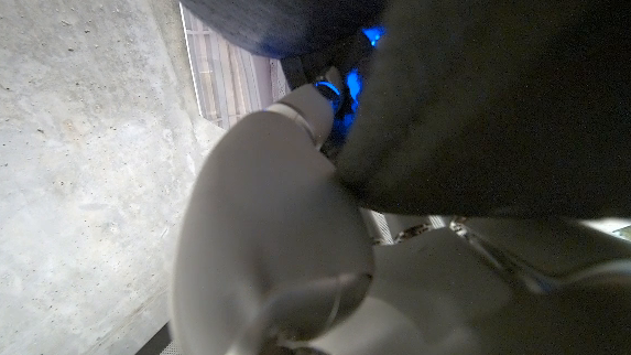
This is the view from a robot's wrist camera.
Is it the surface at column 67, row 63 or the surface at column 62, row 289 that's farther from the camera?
The surface at column 62, row 289
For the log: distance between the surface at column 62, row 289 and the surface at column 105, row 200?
Roughly 0.263 meters
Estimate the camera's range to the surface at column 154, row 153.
Roughly 0.798 meters
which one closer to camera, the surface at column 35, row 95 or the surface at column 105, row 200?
The surface at column 35, row 95
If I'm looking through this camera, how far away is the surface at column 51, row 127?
Roughly 0.574 meters
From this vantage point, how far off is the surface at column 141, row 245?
Roughly 0.842 meters
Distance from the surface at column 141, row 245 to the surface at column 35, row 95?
Roughly 0.498 meters
